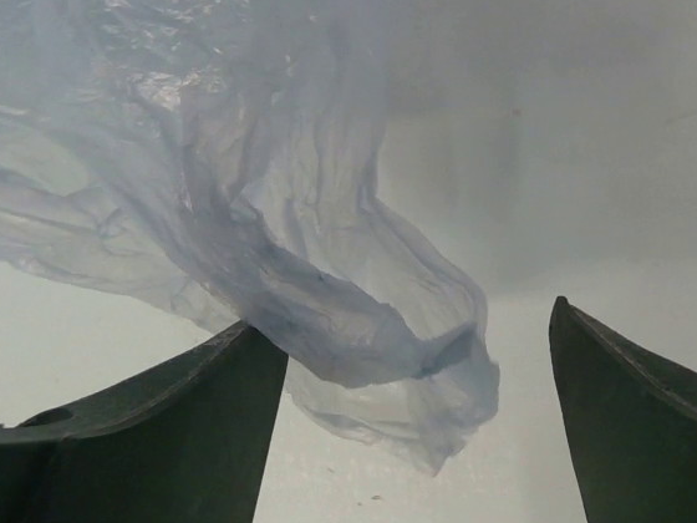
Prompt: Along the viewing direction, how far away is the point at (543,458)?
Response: 22.4 cm

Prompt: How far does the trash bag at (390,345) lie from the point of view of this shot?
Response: 14.6 cm

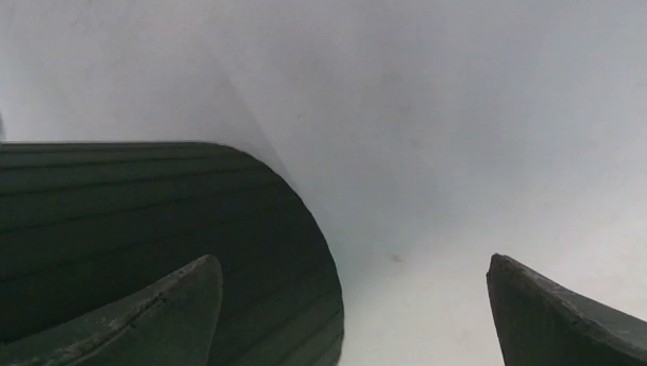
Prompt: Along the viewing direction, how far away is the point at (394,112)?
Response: 20.7 cm

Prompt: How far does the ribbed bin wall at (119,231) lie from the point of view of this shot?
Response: 16.7 cm

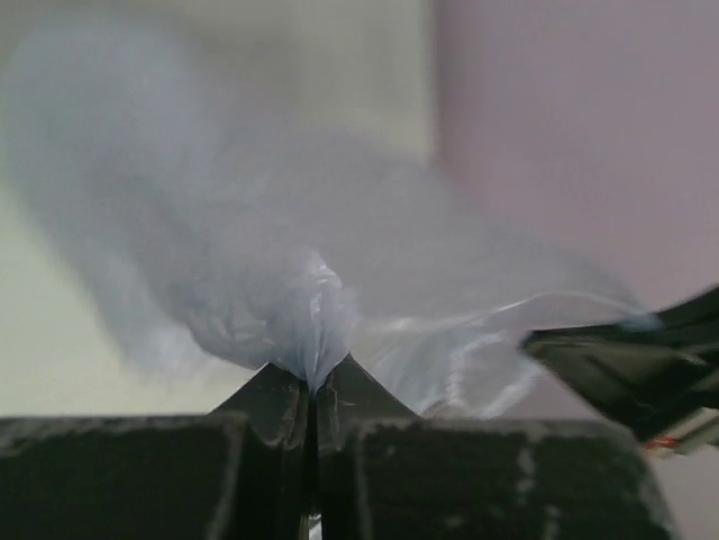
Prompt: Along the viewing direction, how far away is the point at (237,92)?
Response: 48.0 cm

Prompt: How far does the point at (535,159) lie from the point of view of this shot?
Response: 77.3 cm

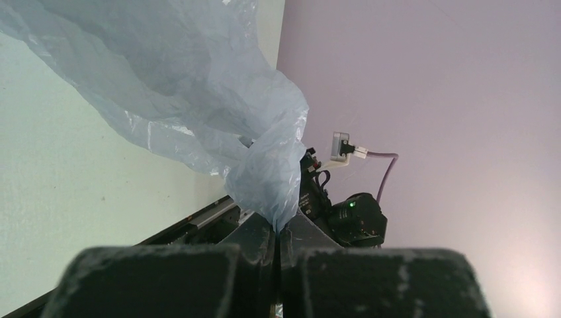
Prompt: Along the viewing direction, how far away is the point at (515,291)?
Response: 71.1 cm

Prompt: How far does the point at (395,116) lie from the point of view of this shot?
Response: 74.9 cm

